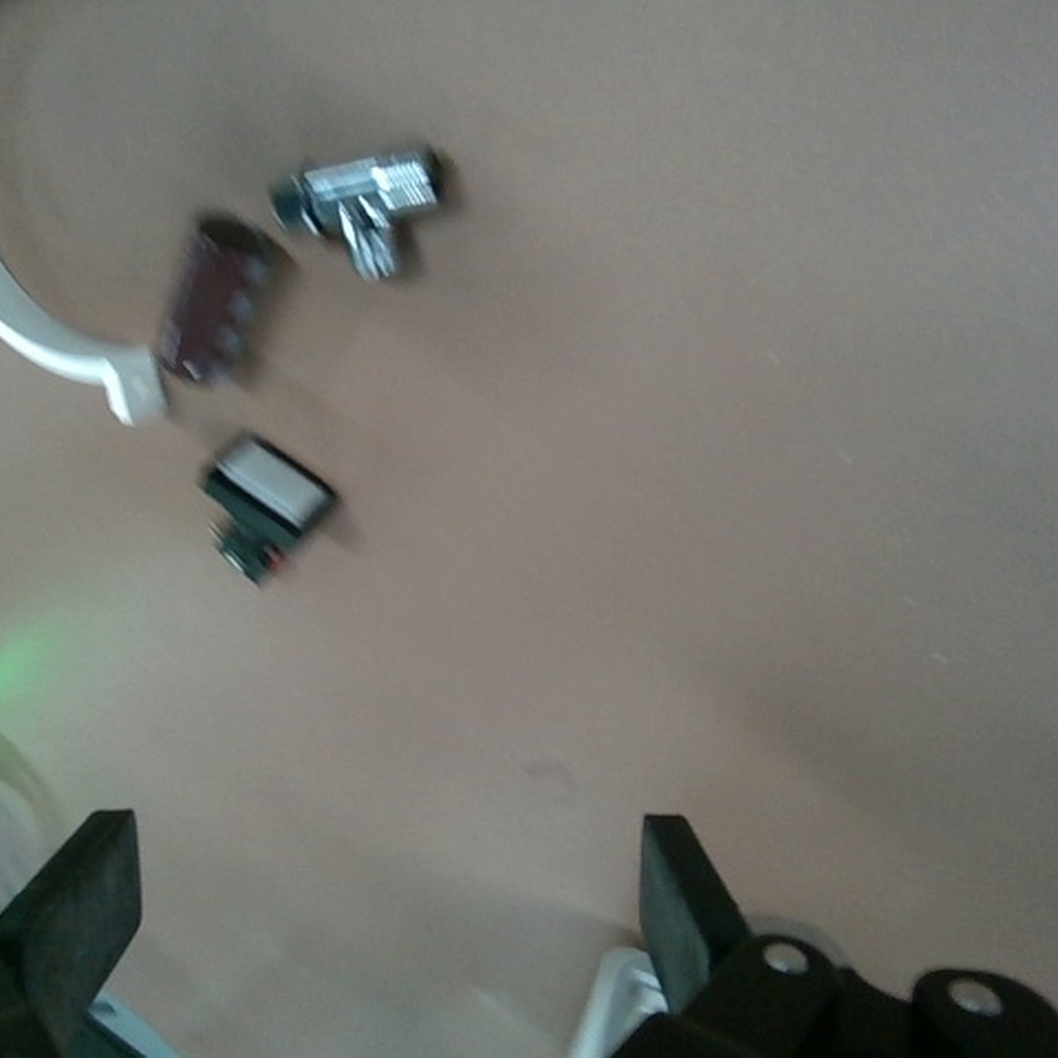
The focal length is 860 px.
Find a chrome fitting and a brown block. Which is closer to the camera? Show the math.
Chrome fitting: at (360, 197), depth ≈ 28.4 cm
Brown block: at (219, 298), depth ≈ 32.2 cm
Comparison: 28.4 < 32.2
Closer to the camera: chrome fitting
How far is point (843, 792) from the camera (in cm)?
34.8
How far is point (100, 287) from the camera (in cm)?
36.7
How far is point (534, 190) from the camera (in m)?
0.283
